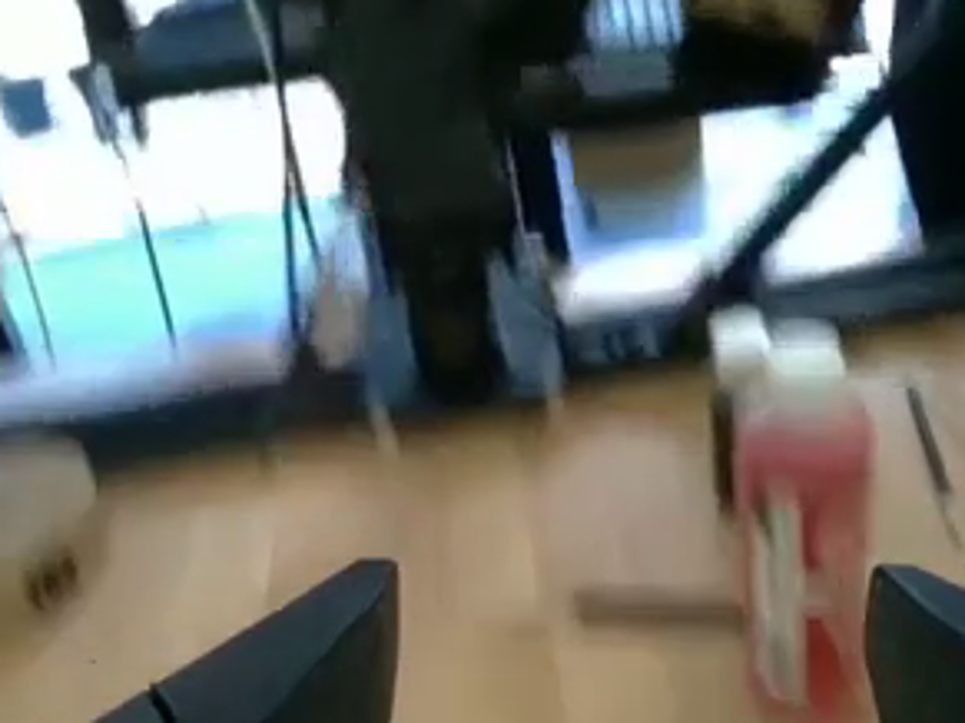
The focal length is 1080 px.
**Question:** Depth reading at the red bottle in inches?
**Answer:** 14.6 in

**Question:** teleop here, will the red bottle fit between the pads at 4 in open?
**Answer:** yes

